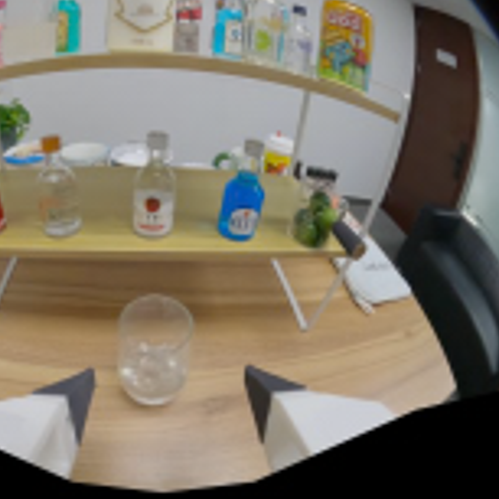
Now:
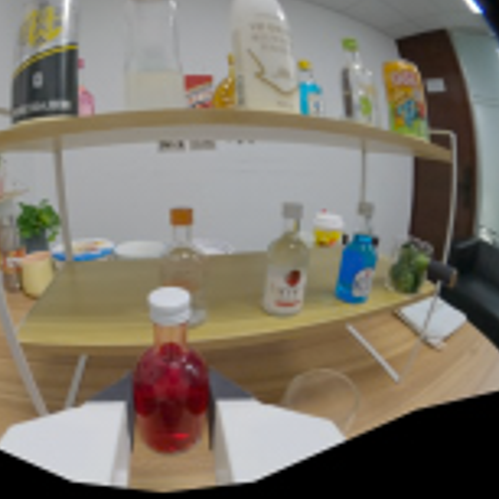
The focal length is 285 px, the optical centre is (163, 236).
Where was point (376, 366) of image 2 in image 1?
[286, 306]
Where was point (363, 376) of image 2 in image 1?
[267, 312]
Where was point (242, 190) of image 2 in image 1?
[222, 97]
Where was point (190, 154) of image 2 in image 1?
hidden
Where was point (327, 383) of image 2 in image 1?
[175, 311]
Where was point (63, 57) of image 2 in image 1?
out of view
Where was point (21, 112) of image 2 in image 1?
out of view
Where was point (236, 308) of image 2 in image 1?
[112, 223]
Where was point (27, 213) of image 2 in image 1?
out of view
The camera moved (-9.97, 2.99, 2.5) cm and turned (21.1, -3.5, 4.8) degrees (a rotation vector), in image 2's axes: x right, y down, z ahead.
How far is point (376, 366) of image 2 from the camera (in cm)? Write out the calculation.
In image 1: (286, 306)
Lens distortion: too large to triangulate
Estimated depth ≈ 31.2 cm
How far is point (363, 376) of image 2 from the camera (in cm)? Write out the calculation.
In image 1: (267, 312)
Lens distortion: too large to triangulate
Estimated depth ≈ 30.3 cm
